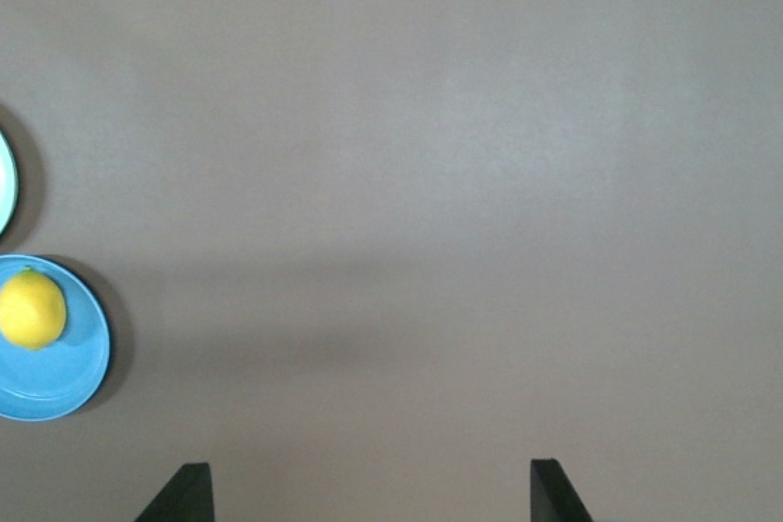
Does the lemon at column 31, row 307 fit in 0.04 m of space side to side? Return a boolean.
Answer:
False
